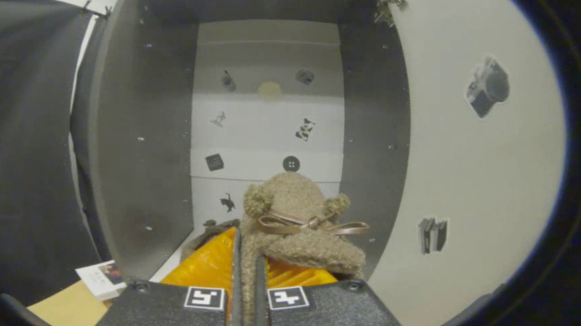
If you measured from the camera, would pixel (231, 67) or the shoe cabinet at (143, 121) be closer?
A. pixel (231, 67) B. the shoe cabinet at (143, 121)
Answer:
B.
Report the depth value at pixel (144, 71).
A. 2.3 in B. 9.8 in C. 4.7 in
Answer:
B.
Give the depth of pixel (246, 37) relative to the camera.
A. 17.5 in B. 11.3 in C. 26.9 in
Answer:
A.
What depth would a depth sensor at the camera report for pixel (86, 66)?
A. 22.6 in B. 11.5 in
Answer:
A.
the depth at pixel (272, 140)?
A. 19.1 in B. 4.5 in C. 2.2 in D. 9.3 in
Answer:
A.
